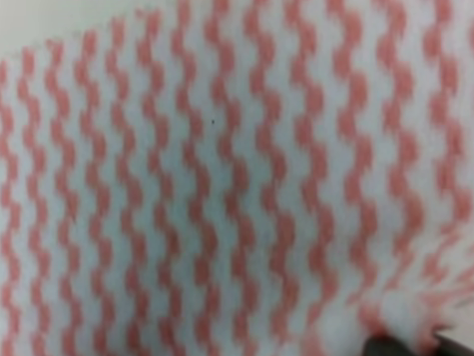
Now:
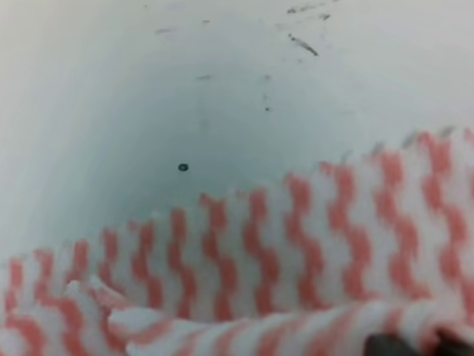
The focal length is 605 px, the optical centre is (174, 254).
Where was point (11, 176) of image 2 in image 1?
out of view
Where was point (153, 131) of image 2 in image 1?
out of view
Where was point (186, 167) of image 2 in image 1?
out of view
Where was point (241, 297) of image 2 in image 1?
[239, 65]
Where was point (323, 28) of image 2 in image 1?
out of view
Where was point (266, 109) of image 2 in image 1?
out of view
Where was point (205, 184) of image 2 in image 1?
out of view
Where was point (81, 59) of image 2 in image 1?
out of view
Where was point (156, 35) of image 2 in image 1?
out of view
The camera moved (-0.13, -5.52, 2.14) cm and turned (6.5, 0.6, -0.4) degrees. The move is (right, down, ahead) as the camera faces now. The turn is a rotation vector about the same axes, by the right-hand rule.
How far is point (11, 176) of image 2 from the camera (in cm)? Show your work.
Match in image 1: out of view, so can't triangulate
Estimated depth ≈ 25.3 cm
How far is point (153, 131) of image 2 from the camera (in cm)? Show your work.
Match in image 1: out of view, so can't triangulate
Estimated depth ≈ 23.2 cm
